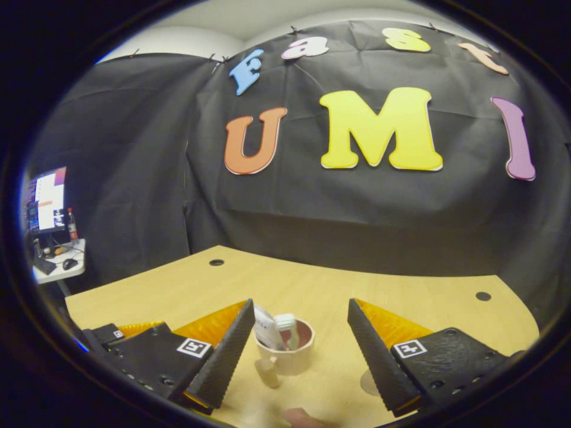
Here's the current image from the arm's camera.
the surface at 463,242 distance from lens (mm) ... 365
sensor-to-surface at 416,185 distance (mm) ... 430
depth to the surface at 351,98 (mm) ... 502
